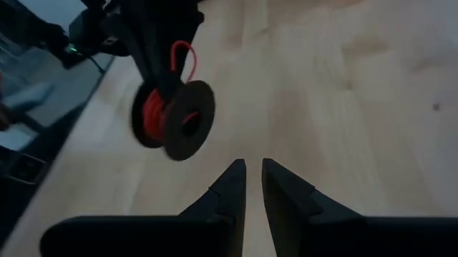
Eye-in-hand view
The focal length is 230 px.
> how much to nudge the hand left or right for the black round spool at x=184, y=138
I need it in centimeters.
Should be 4.9 cm left.
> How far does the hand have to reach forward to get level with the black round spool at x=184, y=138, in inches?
Close to 3.2 in.
